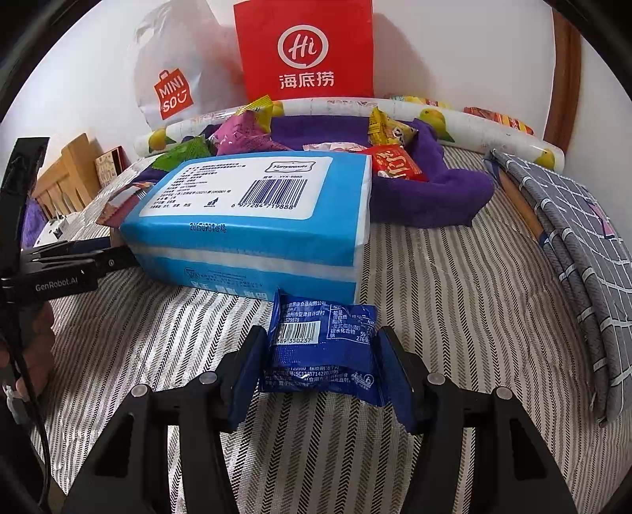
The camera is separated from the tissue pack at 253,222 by 4.0 in.
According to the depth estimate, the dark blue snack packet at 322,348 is 3.9 in from the camera.
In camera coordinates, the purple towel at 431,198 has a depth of 6.3 in.
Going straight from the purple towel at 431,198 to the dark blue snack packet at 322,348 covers 5.2 in.
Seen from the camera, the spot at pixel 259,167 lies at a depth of 5.3 in.
